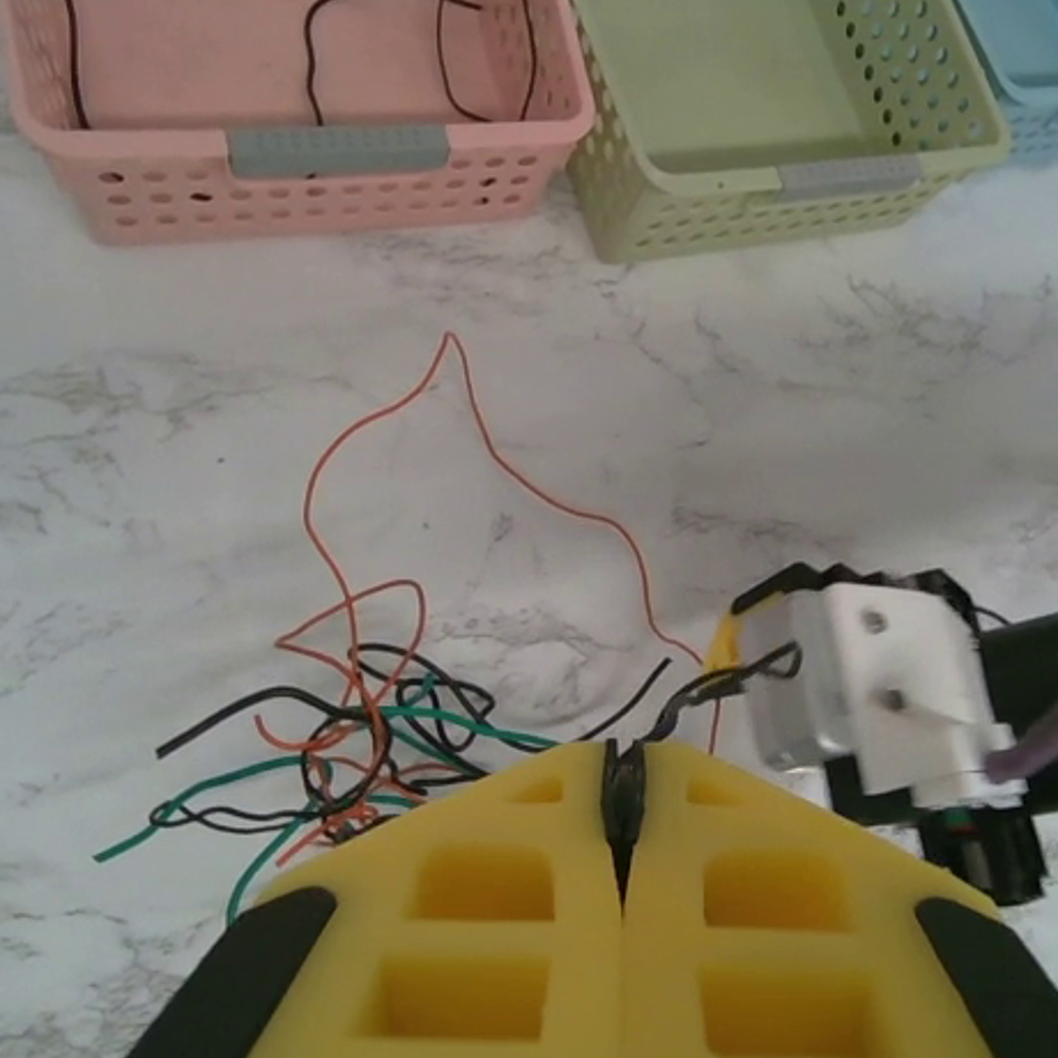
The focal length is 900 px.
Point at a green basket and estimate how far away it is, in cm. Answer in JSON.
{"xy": [776, 106], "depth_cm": 50.8}
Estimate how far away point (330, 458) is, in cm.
37.9
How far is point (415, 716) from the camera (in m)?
0.360
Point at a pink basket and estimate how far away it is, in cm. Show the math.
Location: (203, 143)
Opposite edges: (12, 106), (592, 106)
Span in the image = 592 - 12 = 580 px
True span ≈ 20.6 cm
Depth = focal length × true span / span in the image = 900 × 20.6 / 580 = 32.0 cm
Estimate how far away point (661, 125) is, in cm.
47.9
